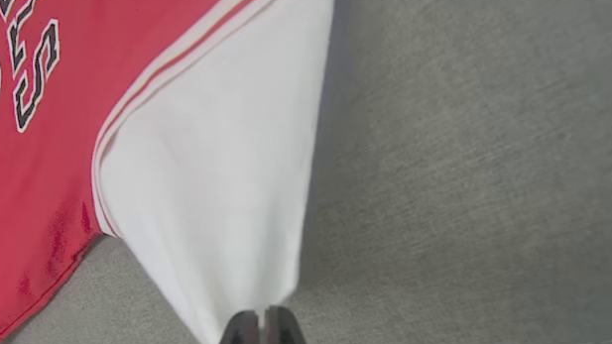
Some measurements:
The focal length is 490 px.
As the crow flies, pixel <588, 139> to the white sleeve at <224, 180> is 95 millimetres.
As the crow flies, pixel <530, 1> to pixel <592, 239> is 54 millimetres.
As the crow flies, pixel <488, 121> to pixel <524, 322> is 48 millimetres.
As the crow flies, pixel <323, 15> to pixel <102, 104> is 105 millimetres.
